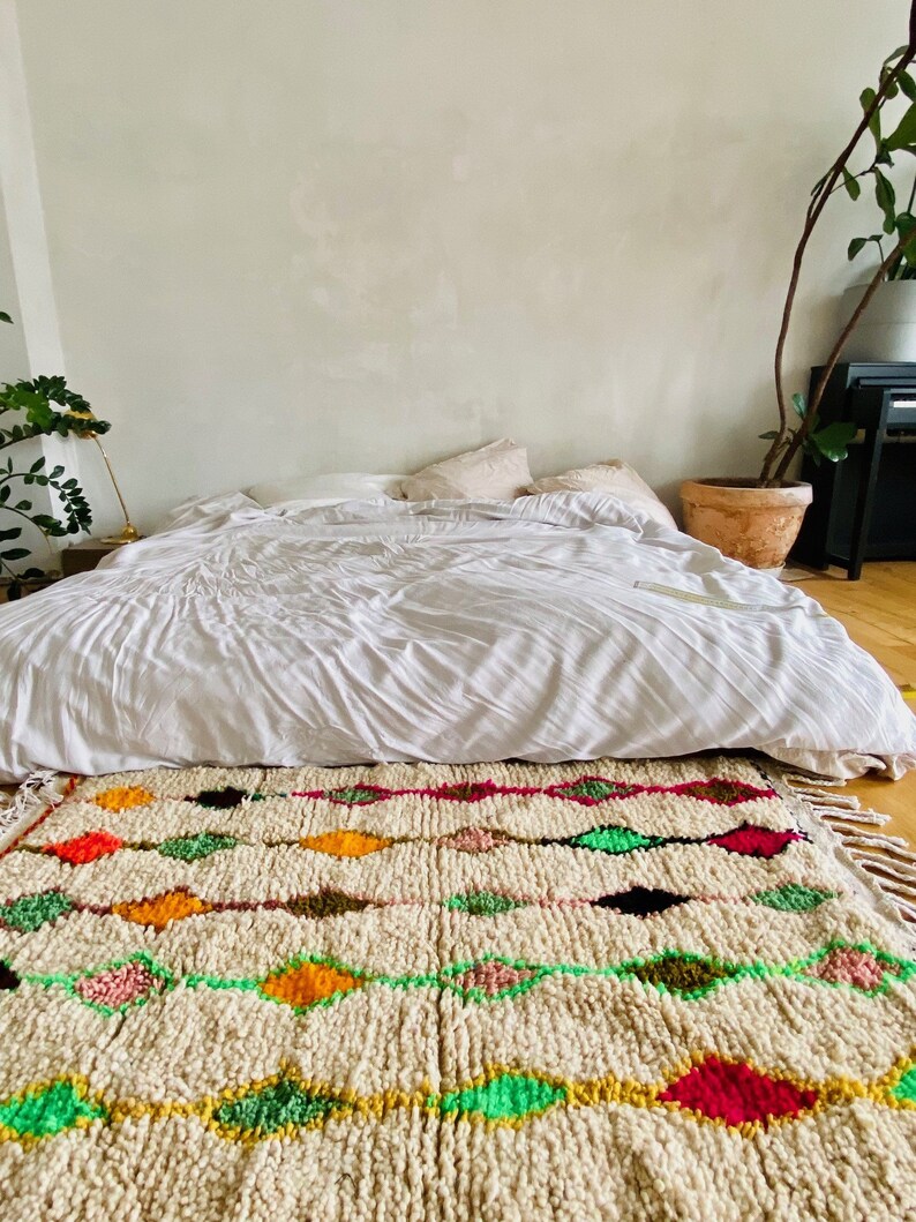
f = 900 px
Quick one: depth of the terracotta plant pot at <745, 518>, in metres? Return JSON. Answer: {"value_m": 3.204}
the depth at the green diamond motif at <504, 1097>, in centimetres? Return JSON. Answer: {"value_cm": 104.8}
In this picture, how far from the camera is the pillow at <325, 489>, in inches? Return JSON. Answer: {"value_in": 126.8}
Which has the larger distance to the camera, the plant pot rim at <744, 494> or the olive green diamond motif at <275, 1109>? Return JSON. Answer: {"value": "plant pot rim"}
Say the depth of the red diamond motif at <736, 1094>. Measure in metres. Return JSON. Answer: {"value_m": 1.045}
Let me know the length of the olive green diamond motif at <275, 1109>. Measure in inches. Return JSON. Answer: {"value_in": 6.0}
